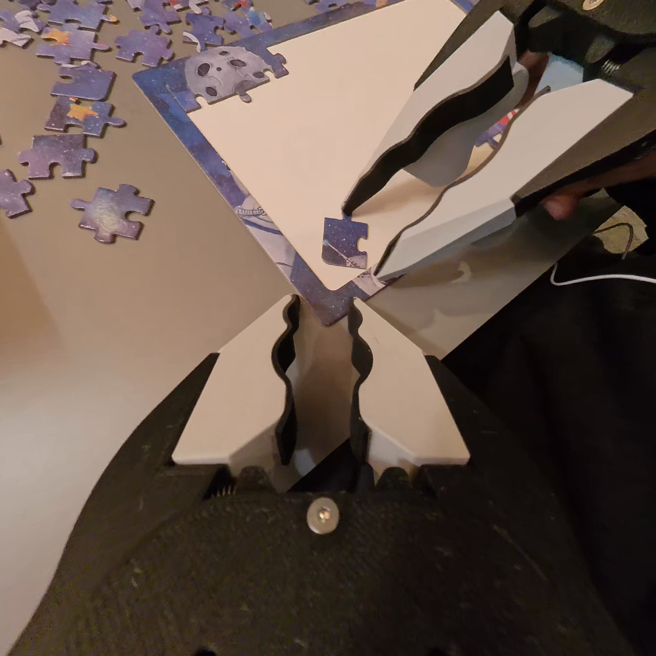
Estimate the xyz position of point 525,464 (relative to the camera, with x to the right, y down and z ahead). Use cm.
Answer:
(4.5, 3.1, 6.3)

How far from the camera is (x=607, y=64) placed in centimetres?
9.3

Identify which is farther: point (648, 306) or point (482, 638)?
point (648, 306)

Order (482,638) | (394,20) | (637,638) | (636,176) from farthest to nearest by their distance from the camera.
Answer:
(394,20) > (636,176) > (637,638) > (482,638)

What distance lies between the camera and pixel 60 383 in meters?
0.128

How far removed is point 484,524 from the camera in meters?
0.049

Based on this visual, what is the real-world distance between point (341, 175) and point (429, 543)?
0.636 ft

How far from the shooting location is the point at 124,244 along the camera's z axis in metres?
0.151

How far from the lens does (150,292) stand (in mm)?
145

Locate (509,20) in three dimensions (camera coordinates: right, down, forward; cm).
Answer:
(7.4, -12.6, 11.2)

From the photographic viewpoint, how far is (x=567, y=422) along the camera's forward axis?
0.139 metres

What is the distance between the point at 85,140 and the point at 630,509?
0.333 meters

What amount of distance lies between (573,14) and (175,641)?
197mm

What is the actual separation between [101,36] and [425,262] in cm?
27.4

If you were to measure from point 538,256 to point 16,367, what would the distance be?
298 mm

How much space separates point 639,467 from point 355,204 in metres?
0.183

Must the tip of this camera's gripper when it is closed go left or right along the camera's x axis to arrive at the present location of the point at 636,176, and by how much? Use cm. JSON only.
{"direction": "right", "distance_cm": 14.8}

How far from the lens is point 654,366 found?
0.130 meters

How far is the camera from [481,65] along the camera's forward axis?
11.7 centimetres

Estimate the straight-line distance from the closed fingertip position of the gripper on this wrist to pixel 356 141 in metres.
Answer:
0.124

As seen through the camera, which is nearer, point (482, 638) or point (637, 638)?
point (482, 638)

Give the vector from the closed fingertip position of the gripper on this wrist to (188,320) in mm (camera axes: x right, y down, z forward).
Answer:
(-73, 11, -9)

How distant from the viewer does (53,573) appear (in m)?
0.109

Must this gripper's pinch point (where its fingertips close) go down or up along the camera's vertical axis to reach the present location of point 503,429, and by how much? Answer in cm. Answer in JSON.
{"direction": "down", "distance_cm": 4.0}

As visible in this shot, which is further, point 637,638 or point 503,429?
point 637,638

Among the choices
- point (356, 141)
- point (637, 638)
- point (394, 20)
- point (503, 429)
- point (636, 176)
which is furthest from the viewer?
point (394, 20)

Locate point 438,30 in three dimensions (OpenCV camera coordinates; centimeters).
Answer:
(9.6, -25.9, 24.0)
